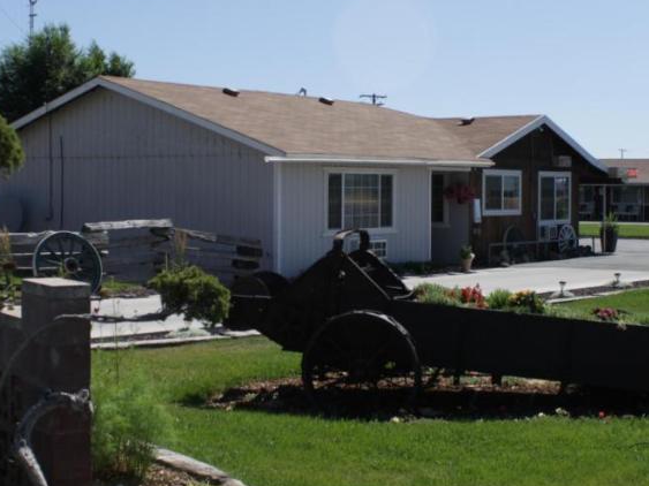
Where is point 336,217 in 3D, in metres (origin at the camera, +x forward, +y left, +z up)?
(22.90, -0.24, 0.55)

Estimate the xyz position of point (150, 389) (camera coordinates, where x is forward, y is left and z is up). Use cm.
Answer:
(634, 100, -84)

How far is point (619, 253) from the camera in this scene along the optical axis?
3328cm

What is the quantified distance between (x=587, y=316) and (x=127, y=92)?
13.2m

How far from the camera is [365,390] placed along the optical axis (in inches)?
403

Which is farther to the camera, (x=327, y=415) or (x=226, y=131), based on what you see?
(x=226, y=131)

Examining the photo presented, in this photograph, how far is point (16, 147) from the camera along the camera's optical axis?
19.3ft

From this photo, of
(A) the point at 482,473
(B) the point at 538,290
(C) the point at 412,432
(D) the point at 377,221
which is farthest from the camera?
(D) the point at 377,221

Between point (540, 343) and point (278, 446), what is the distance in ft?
8.70

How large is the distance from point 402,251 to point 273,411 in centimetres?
1583

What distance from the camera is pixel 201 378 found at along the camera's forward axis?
10.7m

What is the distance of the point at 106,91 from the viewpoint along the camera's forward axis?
930 inches

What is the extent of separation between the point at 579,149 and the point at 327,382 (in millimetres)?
23987

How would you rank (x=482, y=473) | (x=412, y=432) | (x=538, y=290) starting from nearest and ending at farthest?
(x=482, y=473) → (x=412, y=432) → (x=538, y=290)

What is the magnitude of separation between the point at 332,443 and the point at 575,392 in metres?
3.10

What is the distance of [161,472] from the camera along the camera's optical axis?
21.2 ft

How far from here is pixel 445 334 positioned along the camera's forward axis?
375 inches

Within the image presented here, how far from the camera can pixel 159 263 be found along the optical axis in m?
18.9

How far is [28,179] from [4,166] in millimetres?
20797

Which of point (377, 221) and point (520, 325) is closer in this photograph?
point (520, 325)

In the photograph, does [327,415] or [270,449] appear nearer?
[270,449]

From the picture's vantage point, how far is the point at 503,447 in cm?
783

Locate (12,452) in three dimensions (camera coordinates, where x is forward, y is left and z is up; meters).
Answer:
(5.73, 1.62, -1.08)
